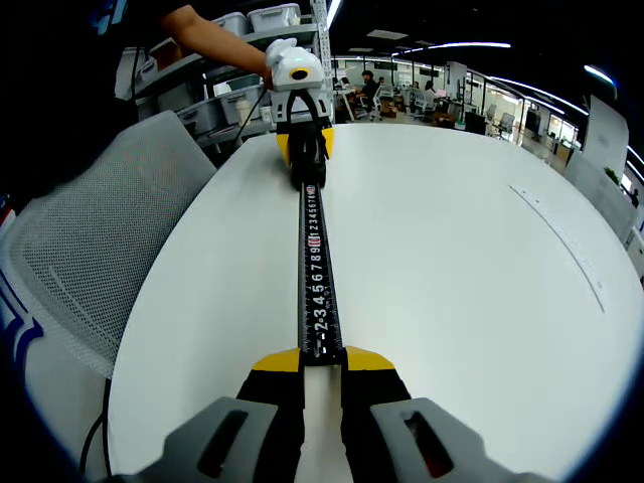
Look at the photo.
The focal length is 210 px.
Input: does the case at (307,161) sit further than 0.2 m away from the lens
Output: Yes
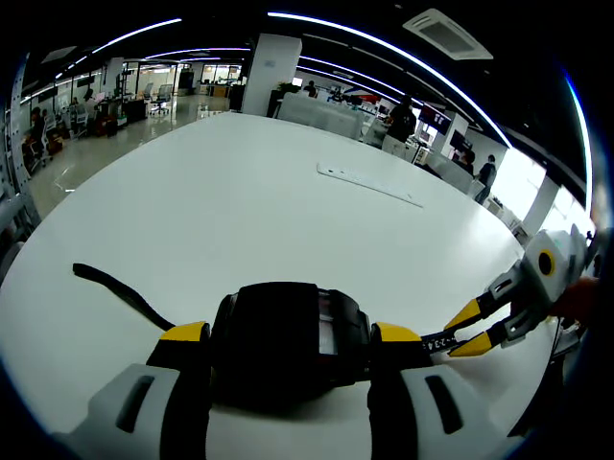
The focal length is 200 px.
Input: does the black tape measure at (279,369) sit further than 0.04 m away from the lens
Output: Yes
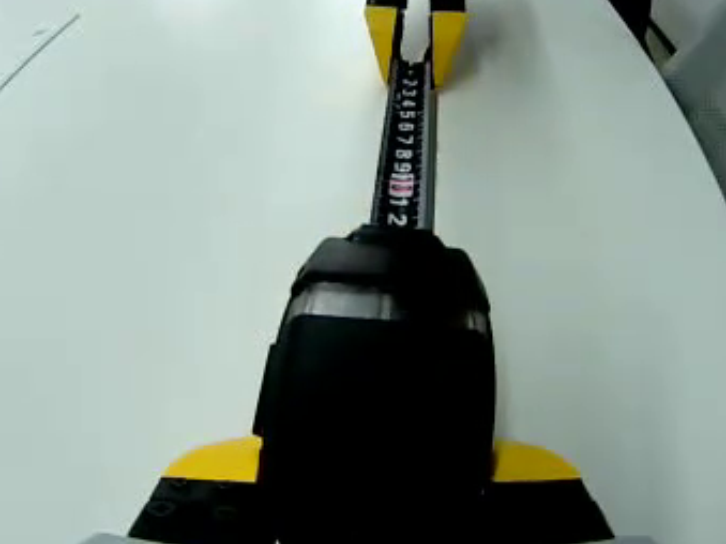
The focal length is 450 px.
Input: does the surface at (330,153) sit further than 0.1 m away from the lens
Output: Yes
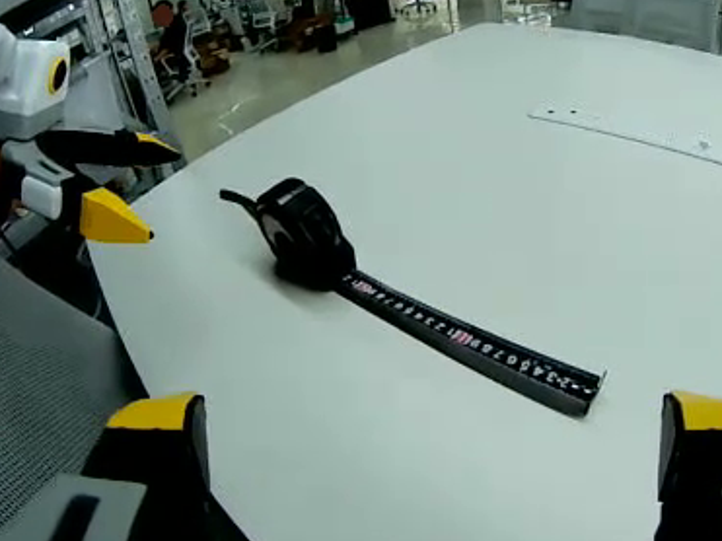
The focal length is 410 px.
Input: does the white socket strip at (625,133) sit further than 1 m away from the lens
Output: No
